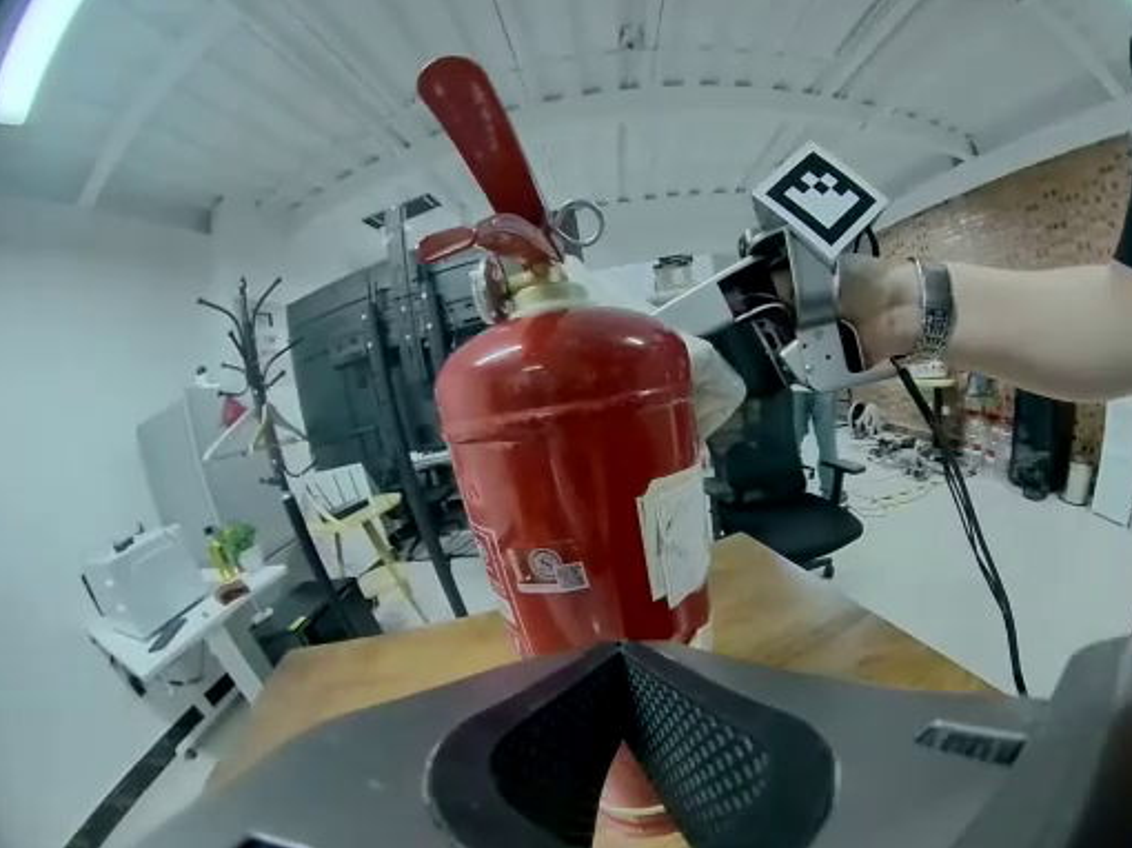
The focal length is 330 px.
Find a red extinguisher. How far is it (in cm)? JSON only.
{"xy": [567, 407], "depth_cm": 11.4}
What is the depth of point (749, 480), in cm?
151.3
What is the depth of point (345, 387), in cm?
97.9
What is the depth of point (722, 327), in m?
0.202
